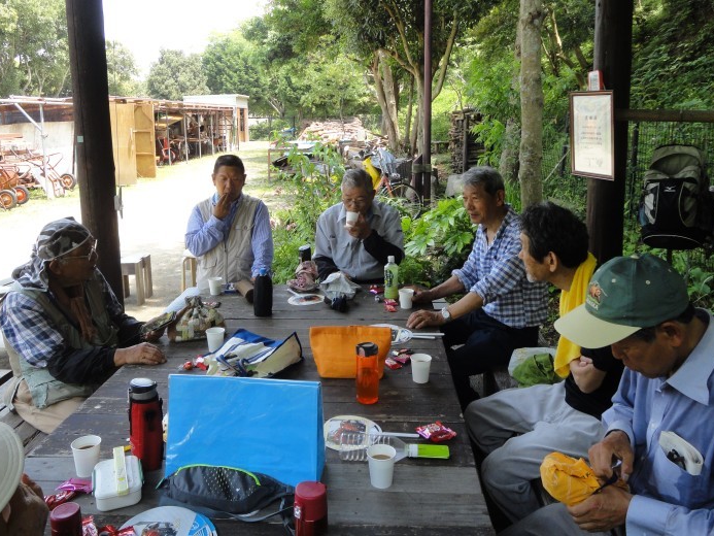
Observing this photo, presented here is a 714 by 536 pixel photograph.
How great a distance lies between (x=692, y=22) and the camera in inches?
541

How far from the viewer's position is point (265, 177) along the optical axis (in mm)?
19522

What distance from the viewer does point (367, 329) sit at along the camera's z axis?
2.58 m

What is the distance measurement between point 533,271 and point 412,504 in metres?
1.36

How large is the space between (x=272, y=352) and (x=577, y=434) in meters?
1.25

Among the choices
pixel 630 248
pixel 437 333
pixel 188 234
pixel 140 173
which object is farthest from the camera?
pixel 140 173

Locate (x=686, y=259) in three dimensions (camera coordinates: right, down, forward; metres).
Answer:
(2.87, -0.08, 5.38)

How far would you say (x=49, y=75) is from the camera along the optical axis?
3226 cm

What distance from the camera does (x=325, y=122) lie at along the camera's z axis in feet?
111

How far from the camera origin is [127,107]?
18556mm

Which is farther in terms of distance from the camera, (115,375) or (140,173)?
(140,173)

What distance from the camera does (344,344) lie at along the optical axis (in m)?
2.60

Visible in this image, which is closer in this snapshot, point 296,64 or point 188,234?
point 188,234

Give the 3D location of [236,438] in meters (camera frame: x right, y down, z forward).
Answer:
(-0.34, 0.49, 1.78)

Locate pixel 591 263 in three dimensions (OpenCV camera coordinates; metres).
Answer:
(1.01, -0.02, 2.68)

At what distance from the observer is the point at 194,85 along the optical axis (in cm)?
5064

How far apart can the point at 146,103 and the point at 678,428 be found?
789 inches

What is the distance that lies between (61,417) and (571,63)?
13.7 metres

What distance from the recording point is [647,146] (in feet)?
19.9

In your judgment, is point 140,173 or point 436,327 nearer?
point 436,327

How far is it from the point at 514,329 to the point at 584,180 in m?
4.49

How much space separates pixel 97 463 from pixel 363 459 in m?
0.81

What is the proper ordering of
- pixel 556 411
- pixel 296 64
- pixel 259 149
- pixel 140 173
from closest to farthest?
pixel 556 411, pixel 140 173, pixel 296 64, pixel 259 149
